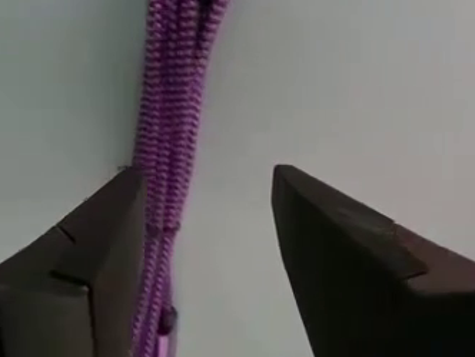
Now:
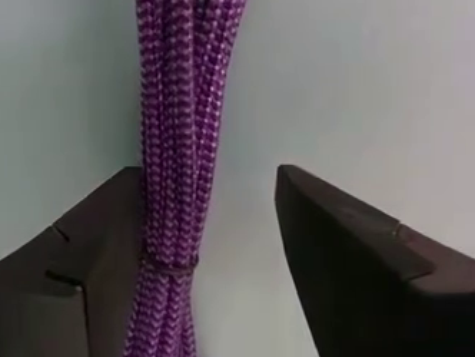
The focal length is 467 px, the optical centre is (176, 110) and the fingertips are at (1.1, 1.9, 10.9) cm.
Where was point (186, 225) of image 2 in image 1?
[176, 198]
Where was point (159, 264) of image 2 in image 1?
[153, 229]
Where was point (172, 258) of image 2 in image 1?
[163, 224]
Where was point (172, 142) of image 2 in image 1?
[168, 136]
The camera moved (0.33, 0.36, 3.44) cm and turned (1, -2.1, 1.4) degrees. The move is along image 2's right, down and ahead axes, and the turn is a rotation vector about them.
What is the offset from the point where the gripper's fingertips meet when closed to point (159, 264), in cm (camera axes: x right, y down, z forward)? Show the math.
Same point in image 1: (153, 229)
Lens distortion: small
With the camera's turn undone = (153, 229) rotated by (-1, 2.1, -1.4) degrees = (173, 238)
Shift in y = 238 - 264 = -26 px
Pixels from centre = 238 - 110 = 128 px
Depth = (focal length * move down - pixels from centre * move ahead) / shift = (467 * 0.36 - 128 * 3.44) / (-26) = (168.12 - 440.32) / (-26) = -272.2 / (-26) = 10.5 cm
Right of the camera = (x - centre x) * depth / focal length = (159 - 176) * 10.5 / 467 = -0.4 cm
Down from the camera = (y - centre y) * depth / focal length = (264 - 110) * 10.5 / 467 = 3.5 cm
From the fingertips = (right, down, depth) - fingertips = (-0.4, 3.5, 10.5) - (1.1, 1.9, 10.9) = (-1.5, 1.6, -0.4) cm
Would the fingertips close on that exact spot? maybe
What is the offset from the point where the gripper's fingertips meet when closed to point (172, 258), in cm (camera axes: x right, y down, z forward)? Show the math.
Same point in image 1: (163, 224)
Lens distortion: small
With the camera's turn undone = (163, 224) rotated by (-1, 2.1, -1.4) degrees = (183, 233)
Shift in y = 233 - 258 = -25 px
Pixels from centre = 233 - 110 = 123 px
Depth = (focal length * move down - pixels from centre * move ahead) / shift = (467 * 0.36 - 123 * 3.44) / (-25) = (168.12 - 423.12) / (-25) = -255 / (-25) = 10.2 cm
Right of the camera = (x - centre x) * depth / focal length = (172 - 176) * 10.2 / 467 = -0.1 cm
Down from the camera = (y - centre y) * depth / focal length = (258 - 110) * 10.2 / 467 = 3.2 cm
From the fingertips = (right, down, depth) - fingertips = (-0.1, 3.2, 10.2) - (1.1, 1.9, 10.9) = (-1.2, 1.3, -0.7) cm
Would the fingertips close on that exact spot? maybe
